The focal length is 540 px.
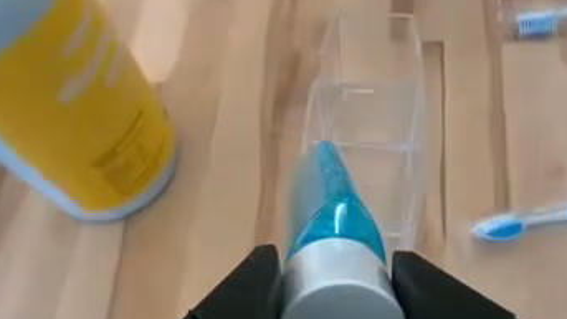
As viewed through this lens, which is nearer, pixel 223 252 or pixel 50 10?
pixel 50 10

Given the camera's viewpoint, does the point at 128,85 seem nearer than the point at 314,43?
Yes

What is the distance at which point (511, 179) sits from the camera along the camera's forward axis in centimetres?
37.8

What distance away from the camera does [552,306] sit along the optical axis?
13.22 inches

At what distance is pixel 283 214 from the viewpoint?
390mm

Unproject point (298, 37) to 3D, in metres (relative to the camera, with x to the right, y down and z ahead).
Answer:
(0.013, -0.105, 0.462)

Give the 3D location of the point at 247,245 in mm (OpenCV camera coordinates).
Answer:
(-26, 62, 382)

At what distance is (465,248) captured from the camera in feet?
1.18

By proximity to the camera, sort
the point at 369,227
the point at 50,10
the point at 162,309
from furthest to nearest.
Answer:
the point at 162,309 > the point at 50,10 > the point at 369,227

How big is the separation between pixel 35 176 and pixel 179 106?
0.14 metres

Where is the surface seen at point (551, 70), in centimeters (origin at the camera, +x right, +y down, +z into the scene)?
(20.7, -6.9, 41.3)

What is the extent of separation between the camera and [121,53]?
0.31 meters

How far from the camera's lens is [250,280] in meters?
0.09

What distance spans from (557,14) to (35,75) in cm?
38.8

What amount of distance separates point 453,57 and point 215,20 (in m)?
0.21

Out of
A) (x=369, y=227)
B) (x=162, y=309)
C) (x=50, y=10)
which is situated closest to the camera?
(x=369, y=227)

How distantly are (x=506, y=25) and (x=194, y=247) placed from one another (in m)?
0.31

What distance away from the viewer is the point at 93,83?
0.29m

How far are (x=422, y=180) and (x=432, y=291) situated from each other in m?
0.31

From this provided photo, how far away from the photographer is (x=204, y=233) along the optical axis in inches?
15.39

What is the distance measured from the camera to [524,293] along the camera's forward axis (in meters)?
0.34

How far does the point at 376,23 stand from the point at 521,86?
129mm
